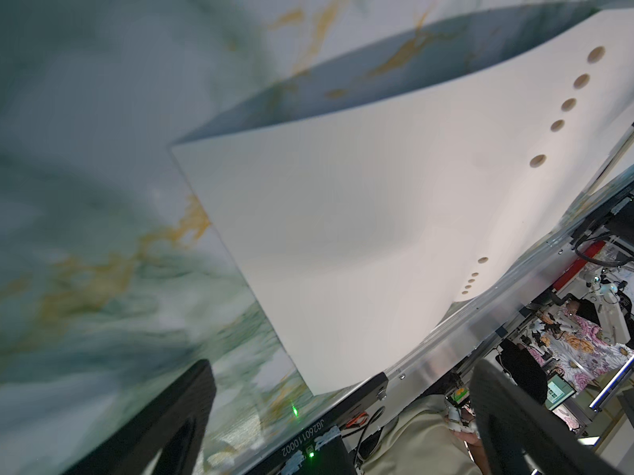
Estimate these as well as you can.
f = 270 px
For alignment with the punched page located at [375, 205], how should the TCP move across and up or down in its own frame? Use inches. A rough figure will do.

1 in right; 2 in up

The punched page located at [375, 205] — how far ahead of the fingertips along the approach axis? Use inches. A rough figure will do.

1 in

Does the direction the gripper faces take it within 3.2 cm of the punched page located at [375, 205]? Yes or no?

no

